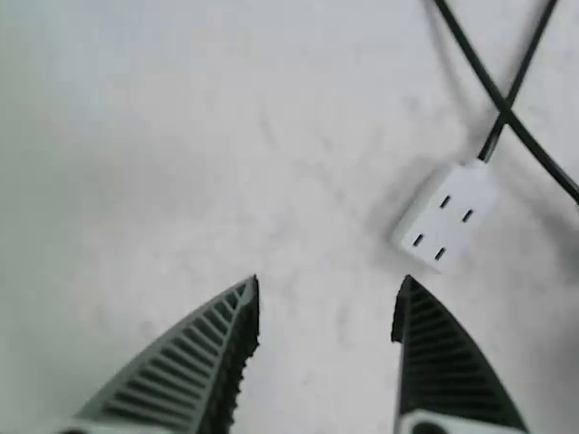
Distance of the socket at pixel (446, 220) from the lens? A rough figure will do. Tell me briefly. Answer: It's 8 inches away.
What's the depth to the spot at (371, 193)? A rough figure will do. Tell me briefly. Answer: Roughly 8 inches.
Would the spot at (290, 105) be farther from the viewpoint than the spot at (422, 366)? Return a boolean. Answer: true
